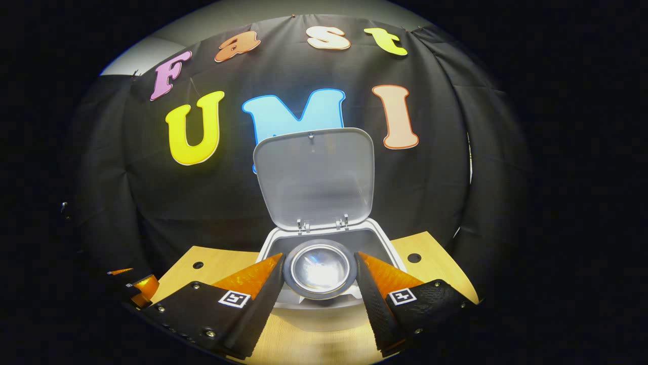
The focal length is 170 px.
Operator: Depth reading at the pop can at 319,267? (Unit: millimeters)
Robot: 114
Operator: Depth reading at the spot at 197,262? (Unit: millimeters)
Robot: 439
Operator: Depth reading at the garbage bin at 385,248? (Unit: millimeters)
Robot: 215
Operator: Depth reading at the lid at 314,175? (Unit: millimeters)
Robot: 268
Operator: Depth reading at the spot at 254,163? (Unit: millimeters)
Robot: 249
Operator: Depth reading at the spot at 294,167? (Unit: millimeters)
Robot: 259
Operator: Order the spot at 413,236 and the spot at 279,220 by distance to the camera: which is closest?
Robot: spot at 279,220
